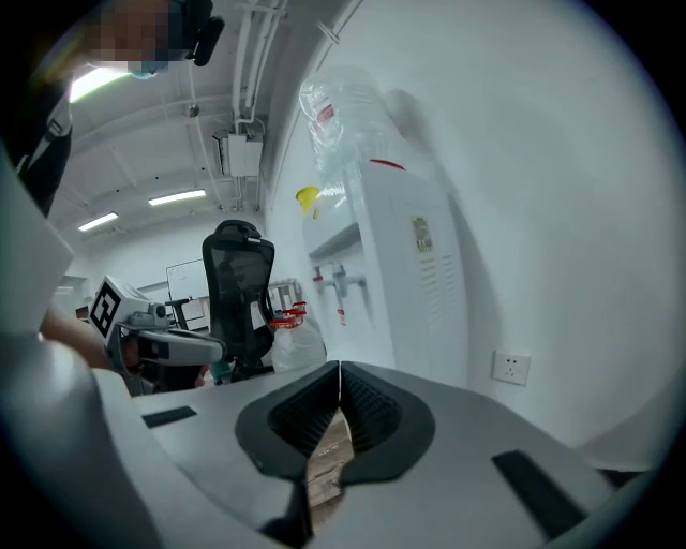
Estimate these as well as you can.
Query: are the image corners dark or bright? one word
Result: Dark
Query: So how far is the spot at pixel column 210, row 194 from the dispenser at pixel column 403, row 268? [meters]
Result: approx 4.518 m
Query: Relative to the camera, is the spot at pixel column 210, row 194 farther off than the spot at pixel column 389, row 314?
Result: yes
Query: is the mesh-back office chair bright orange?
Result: No, the mesh-back chair is black.
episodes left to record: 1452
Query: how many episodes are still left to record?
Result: 1452 episodes
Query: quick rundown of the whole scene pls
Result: It's a fisheye view inside a white-walled room with strip lights on the ceiling and pipes running overhead. A white water dispenser with a big clear bottle on top stands against the wall, with a black mesh chair further back. Black gripper jaws fill the bottom centre, and a person is partly visible at the upper left.
